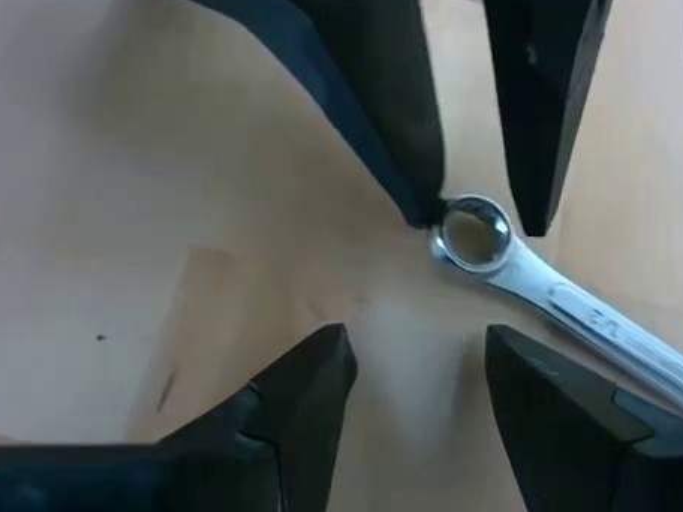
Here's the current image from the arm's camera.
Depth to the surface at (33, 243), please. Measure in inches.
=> 4.3in.
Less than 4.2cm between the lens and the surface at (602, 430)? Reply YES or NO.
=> NO.
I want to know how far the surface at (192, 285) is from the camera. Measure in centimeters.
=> 11.0cm.
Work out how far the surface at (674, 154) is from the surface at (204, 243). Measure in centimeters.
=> 12.0cm.
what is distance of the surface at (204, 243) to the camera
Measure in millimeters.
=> 112mm.
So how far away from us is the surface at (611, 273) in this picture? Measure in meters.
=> 0.114m.
